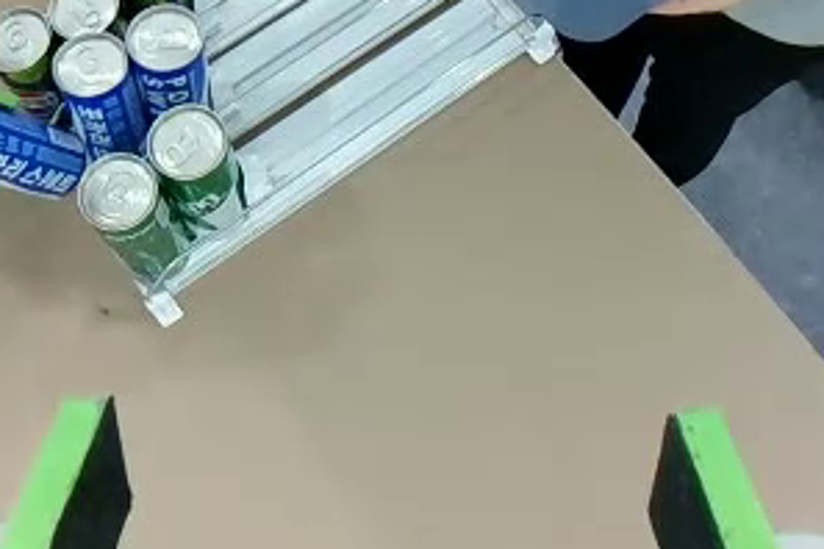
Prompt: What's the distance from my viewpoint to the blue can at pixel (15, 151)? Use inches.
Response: Maybe 24.3 inches.

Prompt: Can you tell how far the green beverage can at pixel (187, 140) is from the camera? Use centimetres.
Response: Close to 62.7 centimetres.

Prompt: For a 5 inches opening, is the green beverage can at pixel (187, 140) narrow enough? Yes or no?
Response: yes

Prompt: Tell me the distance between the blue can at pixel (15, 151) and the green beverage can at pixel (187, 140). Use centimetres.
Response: It comes to 11.3 centimetres.

